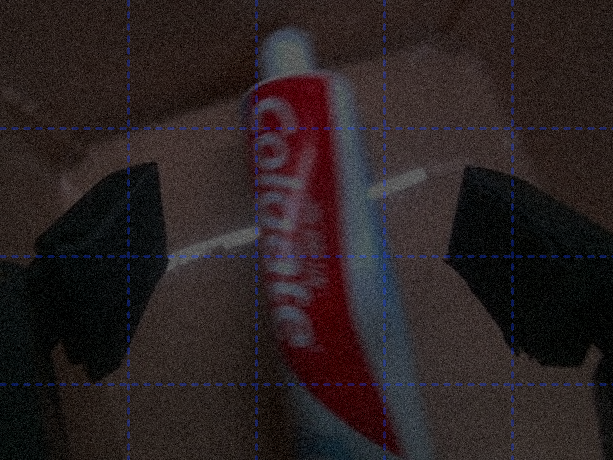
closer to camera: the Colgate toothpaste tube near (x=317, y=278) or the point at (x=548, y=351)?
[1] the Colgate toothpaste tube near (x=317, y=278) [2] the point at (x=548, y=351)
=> 2
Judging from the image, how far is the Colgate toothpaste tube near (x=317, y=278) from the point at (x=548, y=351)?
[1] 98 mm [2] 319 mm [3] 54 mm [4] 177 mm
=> 3
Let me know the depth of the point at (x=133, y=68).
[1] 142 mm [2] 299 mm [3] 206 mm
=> 1
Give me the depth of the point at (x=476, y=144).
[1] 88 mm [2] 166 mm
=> 2
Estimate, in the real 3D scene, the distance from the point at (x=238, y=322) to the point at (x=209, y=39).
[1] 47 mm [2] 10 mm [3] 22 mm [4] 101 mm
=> 4
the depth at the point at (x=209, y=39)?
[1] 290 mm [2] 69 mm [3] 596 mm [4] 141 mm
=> 4
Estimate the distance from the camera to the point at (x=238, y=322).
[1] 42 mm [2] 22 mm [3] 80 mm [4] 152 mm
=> 4
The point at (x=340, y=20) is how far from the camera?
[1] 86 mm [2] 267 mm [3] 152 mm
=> 3
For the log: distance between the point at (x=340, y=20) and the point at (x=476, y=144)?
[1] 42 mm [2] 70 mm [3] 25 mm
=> 2
